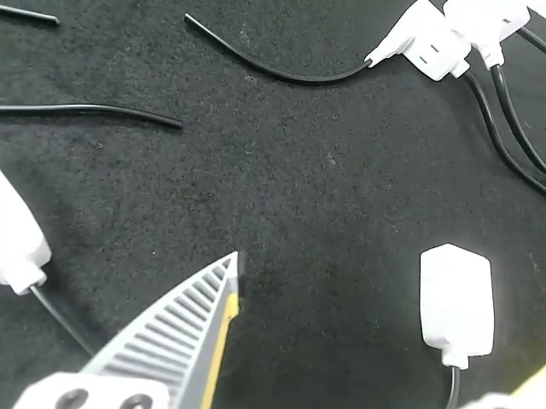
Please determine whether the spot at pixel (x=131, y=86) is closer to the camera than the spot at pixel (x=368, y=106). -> yep
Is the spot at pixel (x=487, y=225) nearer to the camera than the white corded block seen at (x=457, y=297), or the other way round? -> the white corded block seen at (x=457, y=297)
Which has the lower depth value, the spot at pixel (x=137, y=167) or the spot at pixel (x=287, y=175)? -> the spot at pixel (x=137, y=167)
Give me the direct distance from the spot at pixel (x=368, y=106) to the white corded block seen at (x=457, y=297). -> 12.2 centimeters
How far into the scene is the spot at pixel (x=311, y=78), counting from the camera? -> 22.7 centimeters
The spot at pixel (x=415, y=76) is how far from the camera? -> 26.9 centimeters
